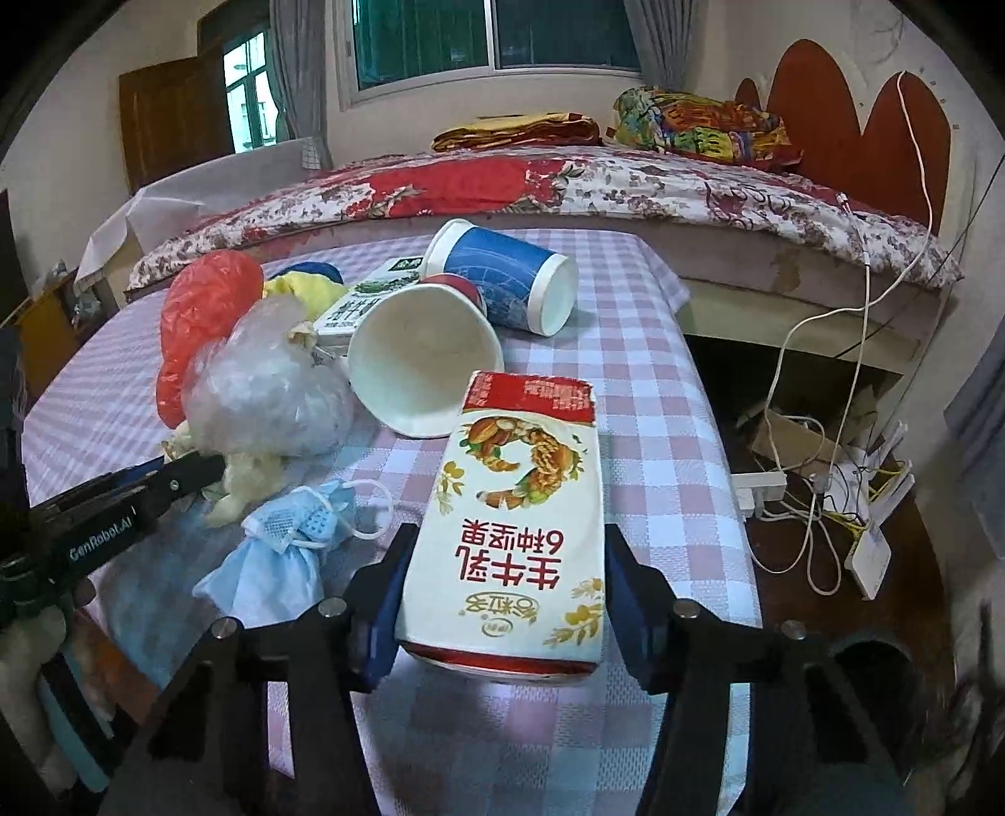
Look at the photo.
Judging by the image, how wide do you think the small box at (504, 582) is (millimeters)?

~50 mm.

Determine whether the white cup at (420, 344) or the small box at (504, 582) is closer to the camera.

The small box.

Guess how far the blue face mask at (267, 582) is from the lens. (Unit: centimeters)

~10.3 cm.

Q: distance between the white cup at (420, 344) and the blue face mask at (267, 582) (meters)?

~0.115 m.

